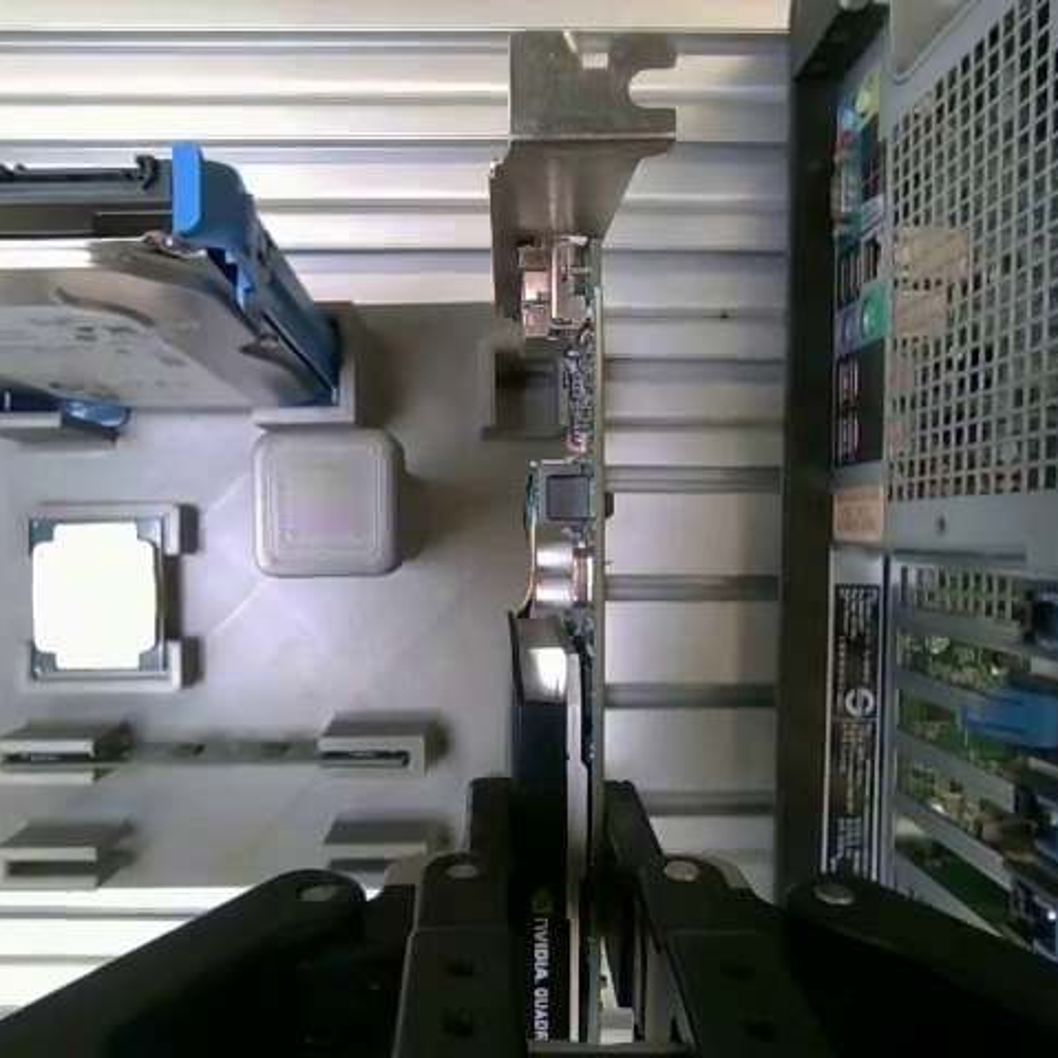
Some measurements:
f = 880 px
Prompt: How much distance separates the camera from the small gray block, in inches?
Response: around 6.7 inches

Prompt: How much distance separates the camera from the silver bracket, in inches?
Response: around 4.9 inches

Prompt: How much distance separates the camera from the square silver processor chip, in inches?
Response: around 11.6 inches

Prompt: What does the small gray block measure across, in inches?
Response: around 1.1 inches

